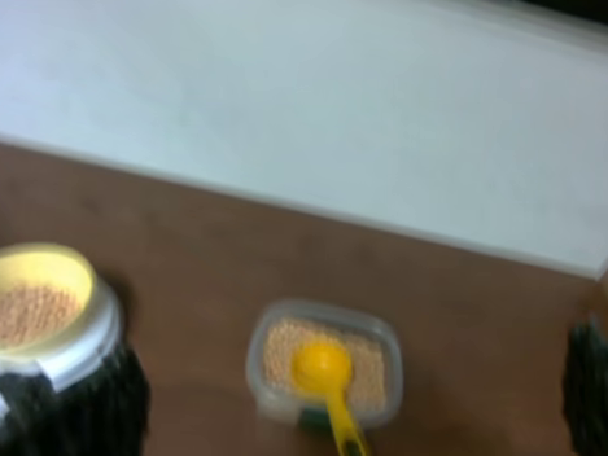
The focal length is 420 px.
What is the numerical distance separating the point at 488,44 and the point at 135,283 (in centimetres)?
57.1

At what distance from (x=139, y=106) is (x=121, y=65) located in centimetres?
6.3

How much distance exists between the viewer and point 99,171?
72.7 cm

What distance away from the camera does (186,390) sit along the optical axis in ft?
1.533

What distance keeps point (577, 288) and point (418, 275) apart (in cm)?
31.0

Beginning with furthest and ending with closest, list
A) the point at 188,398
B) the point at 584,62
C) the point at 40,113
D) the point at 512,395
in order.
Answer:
the point at 40,113 → the point at 584,62 → the point at 512,395 → the point at 188,398

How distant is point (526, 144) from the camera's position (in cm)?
63.1

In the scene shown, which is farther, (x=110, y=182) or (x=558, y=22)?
(x=110, y=182)

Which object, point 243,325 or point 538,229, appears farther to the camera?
point 538,229

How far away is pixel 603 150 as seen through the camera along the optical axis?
623 millimetres

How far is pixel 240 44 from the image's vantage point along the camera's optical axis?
0.595 metres

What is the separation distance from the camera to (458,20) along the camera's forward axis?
542mm

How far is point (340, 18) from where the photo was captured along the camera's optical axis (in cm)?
56.0

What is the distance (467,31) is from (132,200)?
554 mm

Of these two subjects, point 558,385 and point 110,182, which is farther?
point 110,182

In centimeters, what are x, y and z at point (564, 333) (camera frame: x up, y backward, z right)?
(-16.5, -61.8, 40.7)

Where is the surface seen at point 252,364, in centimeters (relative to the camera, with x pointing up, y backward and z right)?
(-13.6, -42.6, -5.0)

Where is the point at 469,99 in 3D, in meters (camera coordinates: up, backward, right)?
(0.191, -0.600, 0.246)

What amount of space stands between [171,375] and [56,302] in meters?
0.144

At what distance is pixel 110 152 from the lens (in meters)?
0.729

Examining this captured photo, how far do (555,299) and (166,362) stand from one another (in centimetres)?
61.0

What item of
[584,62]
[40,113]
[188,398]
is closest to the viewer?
[188,398]

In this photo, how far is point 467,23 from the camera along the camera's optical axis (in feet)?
1.784
